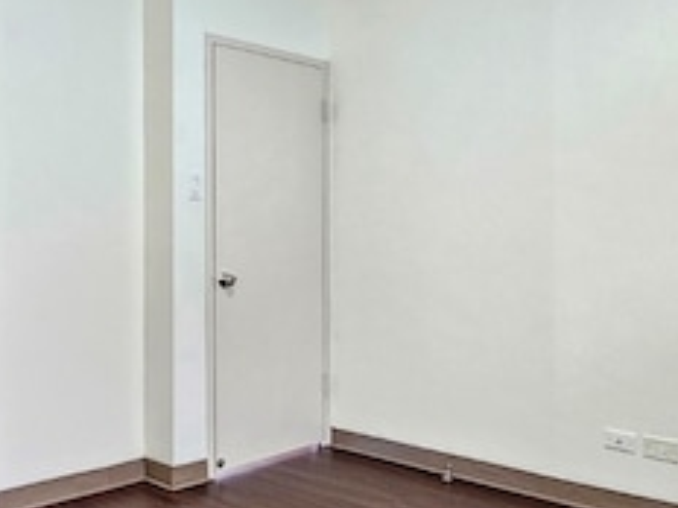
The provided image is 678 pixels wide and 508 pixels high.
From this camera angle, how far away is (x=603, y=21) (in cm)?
365

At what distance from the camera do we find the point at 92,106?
12.0ft

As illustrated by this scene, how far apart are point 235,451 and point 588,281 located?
73.8 inches

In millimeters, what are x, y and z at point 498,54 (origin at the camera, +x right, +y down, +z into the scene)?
(731, -954, 3958)

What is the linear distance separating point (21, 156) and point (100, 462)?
1.47m

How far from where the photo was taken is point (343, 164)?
4556 millimetres

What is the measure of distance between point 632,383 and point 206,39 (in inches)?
98.0

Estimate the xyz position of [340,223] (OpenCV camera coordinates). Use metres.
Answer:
(-0.02, -0.17, 4.57)

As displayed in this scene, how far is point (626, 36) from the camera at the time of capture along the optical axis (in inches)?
141

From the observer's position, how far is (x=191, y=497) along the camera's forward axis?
12.1ft

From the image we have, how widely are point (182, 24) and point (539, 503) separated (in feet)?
9.04

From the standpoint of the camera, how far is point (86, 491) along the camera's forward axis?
3643mm

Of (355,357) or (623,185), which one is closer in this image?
(623,185)

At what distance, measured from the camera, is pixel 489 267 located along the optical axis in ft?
13.1

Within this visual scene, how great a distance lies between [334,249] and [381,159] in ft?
1.90

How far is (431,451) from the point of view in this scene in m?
4.20

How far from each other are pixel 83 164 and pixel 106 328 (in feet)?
2.56

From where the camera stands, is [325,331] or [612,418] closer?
[612,418]

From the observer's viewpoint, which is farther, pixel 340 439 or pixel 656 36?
pixel 340 439

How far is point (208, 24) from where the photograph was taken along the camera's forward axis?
13.0 feet

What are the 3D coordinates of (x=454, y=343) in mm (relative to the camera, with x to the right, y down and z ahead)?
(543, 436, 4115)
